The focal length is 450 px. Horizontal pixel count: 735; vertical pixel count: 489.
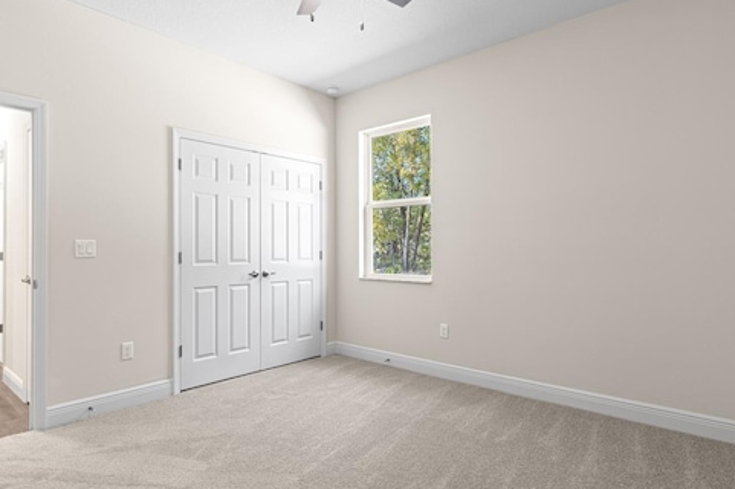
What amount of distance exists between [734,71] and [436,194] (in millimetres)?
2187

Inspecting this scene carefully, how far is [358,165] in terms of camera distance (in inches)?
190

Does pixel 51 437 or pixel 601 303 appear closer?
pixel 51 437

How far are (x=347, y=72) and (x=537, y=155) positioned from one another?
1.94 meters

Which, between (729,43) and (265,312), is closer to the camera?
(729,43)

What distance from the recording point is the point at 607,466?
245 cm

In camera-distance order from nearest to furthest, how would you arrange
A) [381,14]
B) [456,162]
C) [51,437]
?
[51,437]
[381,14]
[456,162]

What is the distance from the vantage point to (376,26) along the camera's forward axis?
341cm

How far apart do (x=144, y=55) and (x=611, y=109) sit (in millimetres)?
3475

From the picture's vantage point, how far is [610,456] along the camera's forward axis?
2.58 m

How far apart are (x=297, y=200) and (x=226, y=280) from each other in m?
1.13

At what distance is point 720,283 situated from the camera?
2798mm

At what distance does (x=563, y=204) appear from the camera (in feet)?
11.2

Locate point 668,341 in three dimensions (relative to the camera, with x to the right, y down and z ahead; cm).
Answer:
(194, 63, 297)

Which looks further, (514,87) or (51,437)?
(514,87)

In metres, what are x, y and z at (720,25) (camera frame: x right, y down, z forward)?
(2.14, -1.33, 2.80)

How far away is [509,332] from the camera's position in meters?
3.69

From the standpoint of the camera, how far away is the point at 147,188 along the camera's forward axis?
3458 millimetres

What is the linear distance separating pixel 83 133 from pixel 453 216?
2.97 m

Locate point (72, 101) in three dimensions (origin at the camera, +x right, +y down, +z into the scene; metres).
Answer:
(-2.05, -0.99, 3.06)

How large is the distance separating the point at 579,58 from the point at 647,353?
213cm

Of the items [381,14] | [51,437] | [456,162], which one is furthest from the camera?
[456,162]

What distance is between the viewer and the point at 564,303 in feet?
11.2
